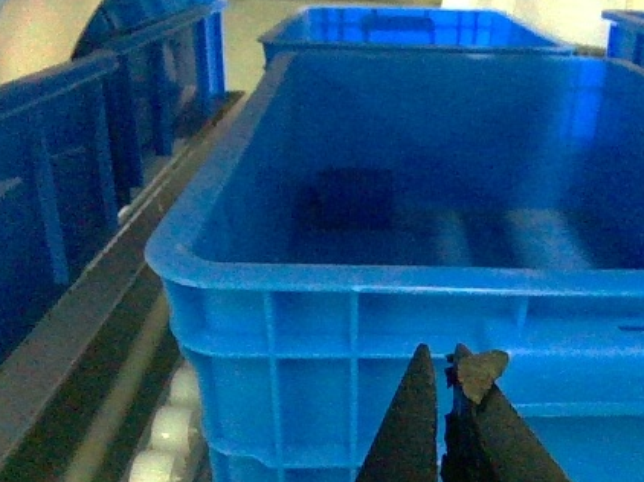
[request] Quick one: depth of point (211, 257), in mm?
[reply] 238 mm.
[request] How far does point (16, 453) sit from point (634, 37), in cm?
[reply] 87.6 cm.
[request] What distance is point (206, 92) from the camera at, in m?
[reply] 0.933 m.
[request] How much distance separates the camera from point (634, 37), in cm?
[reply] 83.2 cm.
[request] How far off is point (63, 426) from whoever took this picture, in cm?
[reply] 37.4 cm.
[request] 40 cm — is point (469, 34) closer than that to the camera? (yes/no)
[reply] No.
